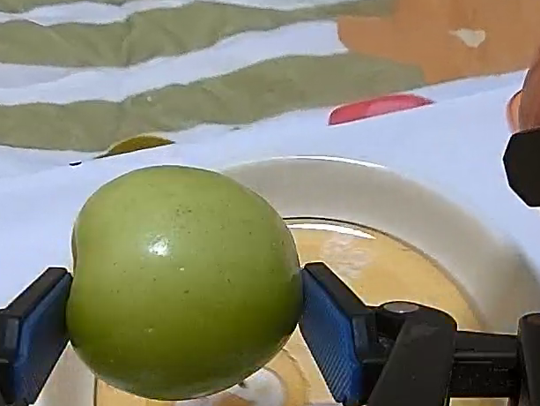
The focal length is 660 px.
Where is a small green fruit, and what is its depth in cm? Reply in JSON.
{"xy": [186, 289], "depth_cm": 12.0}
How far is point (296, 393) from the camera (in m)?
0.24
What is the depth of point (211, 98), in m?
0.67
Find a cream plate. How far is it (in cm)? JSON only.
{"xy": [396, 242], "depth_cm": 28.1}
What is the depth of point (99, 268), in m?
0.13
